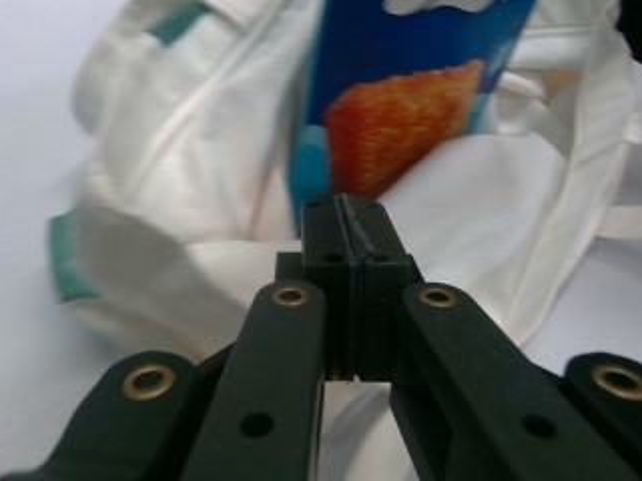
How far from the camera would you say the pouch @ column 406, row 91 is? Answer in inches. Leave out the unit.
=> 6.1
Estimate, in the real 3D scene, the distance from point column 462, row 49 to the pouch @ column 406, row 91. Answer in inches. Leave out the unit.
=> 0.9
How far does the camera sit from point column 55, row 105? Answer in inches. Leave out the unit.
=> 10.0
Between point column 462, row 49 and point column 430, row 357, which is at greater depth?
=> point column 462, row 49
How much more distant than point column 247, row 335 is point column 39, row 227? Answer in inches. Leave out the unit.
=> 5.4
